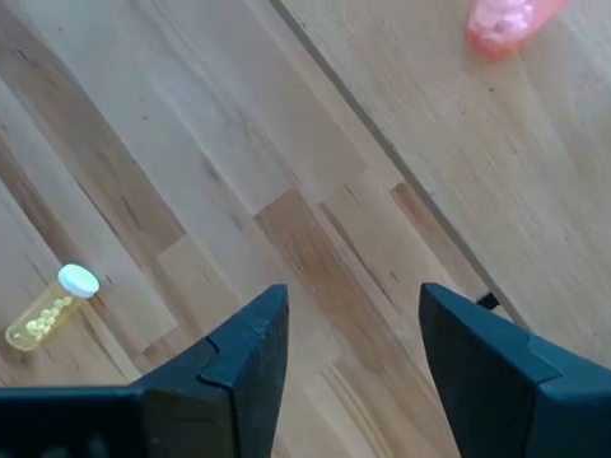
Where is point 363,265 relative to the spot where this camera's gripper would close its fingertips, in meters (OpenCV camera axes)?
(0.027, 0.007, 0.186)

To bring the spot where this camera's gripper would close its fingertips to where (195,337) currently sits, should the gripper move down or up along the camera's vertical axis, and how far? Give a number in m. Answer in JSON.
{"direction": "down", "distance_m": 0.059}

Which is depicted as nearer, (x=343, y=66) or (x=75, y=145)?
(x=343, y=66)

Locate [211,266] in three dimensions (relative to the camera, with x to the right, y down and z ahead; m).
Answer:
(-0.066, 0.027, 0.296)

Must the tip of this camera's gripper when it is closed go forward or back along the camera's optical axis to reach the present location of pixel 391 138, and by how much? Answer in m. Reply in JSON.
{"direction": "forward", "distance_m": 0.044}

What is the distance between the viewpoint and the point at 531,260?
15.0cm

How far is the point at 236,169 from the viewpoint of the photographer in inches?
11.69

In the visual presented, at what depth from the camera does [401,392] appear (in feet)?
0.964

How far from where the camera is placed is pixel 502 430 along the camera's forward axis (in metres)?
0.067

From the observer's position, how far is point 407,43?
15.3 cm

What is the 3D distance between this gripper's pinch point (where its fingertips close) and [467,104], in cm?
9.1

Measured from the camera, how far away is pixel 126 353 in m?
0.296

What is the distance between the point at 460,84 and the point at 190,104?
0.681 feet

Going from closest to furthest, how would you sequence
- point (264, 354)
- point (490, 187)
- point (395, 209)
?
1. point (264, 354)
2. point (490, 187)
3. point (395, 209)

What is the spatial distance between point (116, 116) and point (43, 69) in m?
0.065

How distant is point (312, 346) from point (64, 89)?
0.261 m

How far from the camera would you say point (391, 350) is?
0.294m

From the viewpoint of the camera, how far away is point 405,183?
296 mm

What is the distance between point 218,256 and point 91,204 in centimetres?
10.1

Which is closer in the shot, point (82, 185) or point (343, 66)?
point (343, 66)

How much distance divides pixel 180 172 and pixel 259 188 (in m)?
0.058

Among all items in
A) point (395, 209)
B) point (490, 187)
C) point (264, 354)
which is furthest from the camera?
point (395, 209)

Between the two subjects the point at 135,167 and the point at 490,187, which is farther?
the point at 135,167

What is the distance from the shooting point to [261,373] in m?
0.073

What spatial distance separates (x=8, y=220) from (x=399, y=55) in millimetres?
299

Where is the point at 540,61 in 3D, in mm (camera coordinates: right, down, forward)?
(88, -63, 150)

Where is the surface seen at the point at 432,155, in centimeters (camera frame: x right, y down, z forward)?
(4.8, -2.7, 15.2)
